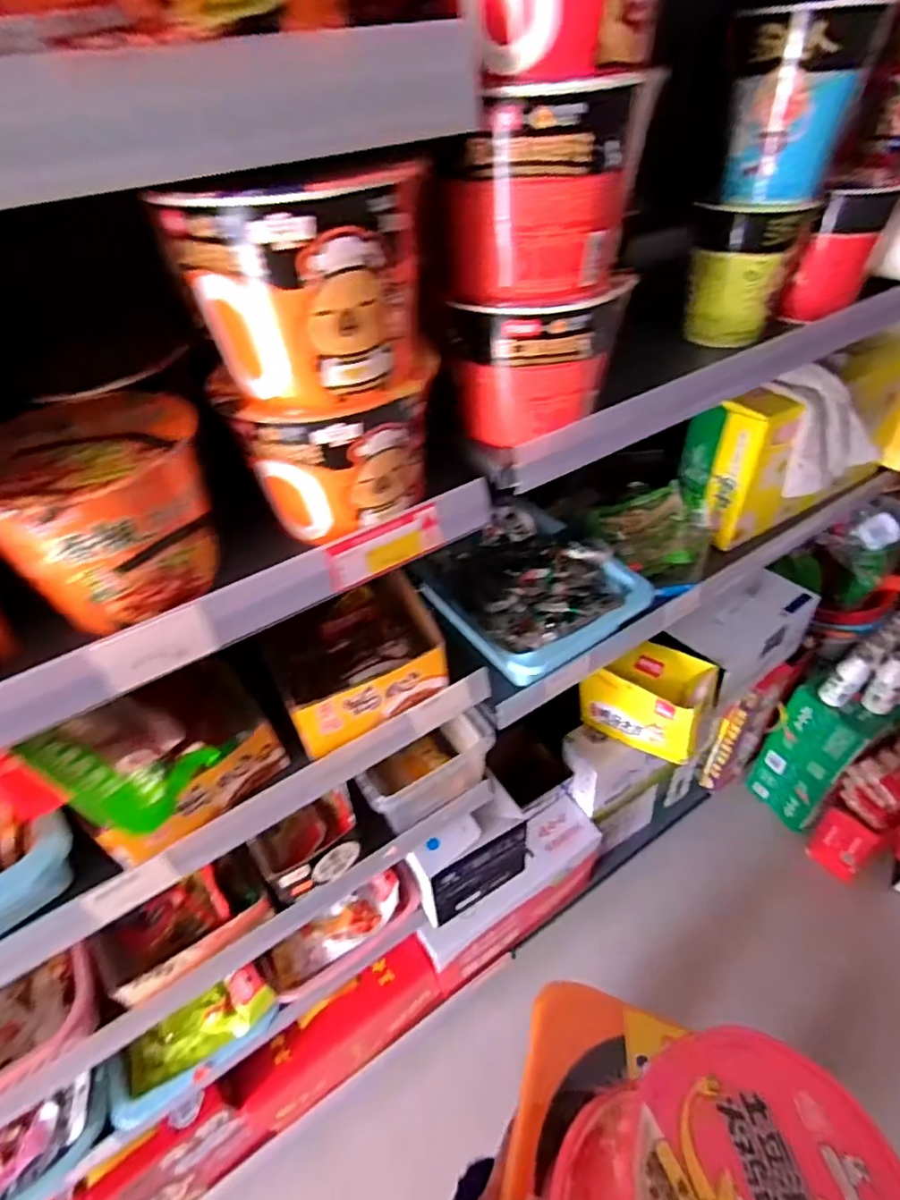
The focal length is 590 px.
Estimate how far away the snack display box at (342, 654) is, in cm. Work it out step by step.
Edges: (281, 700), (436, 623)
Real size ≈ 17.0 cm
Size in pixels = √((436 - 281)² + (700 - 623)²) = 173 px
Depth = focal length · real size / size in pixels = 590 · 17.0 / 173 = 58.0 cm
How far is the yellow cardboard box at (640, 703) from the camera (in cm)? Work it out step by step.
Edges: (581, 681), (707, 732)
Real size ≈ 23.2 cm
Size in pixels = √((707 - 581)² + (732 - 681)²) = 136 px
Depth = focal length · real size / size in pixels = 590 · 23.2 / 136 = 100.6 cm
